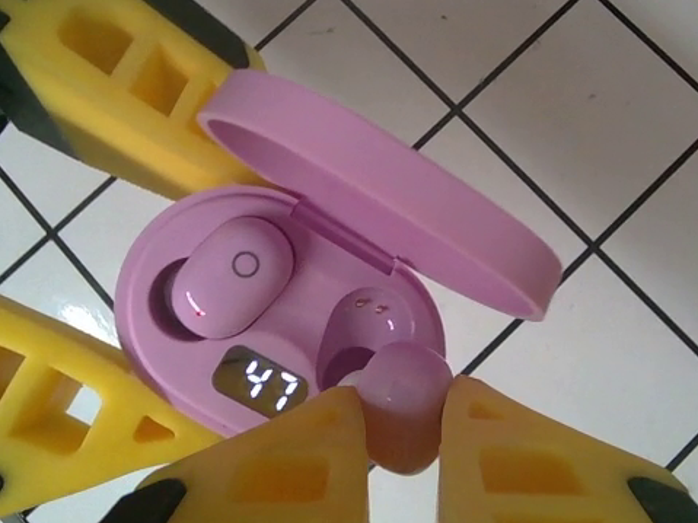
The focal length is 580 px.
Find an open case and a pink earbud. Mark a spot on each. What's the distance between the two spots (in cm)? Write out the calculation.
Open case: at (144, 287), depth ≈ 9.2 cm
Pink earbud: at (402, 405), depth ≈ 8.1 cm
Difference across the image ≈ 4.4 cm
Depth difference = 9.2 − 8.1 = 1.1 cm
Straight-line distance = √(difference across the image² + depth difference²) = √(4.4² + 1.1²) = 4.5 cm
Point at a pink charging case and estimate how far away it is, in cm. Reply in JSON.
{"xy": [391, 201], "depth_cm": 7.0}
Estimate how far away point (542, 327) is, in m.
0.29
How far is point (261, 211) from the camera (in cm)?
9.8
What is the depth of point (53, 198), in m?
0.30
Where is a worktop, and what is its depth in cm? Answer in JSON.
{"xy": [681, 72], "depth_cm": 30.3}
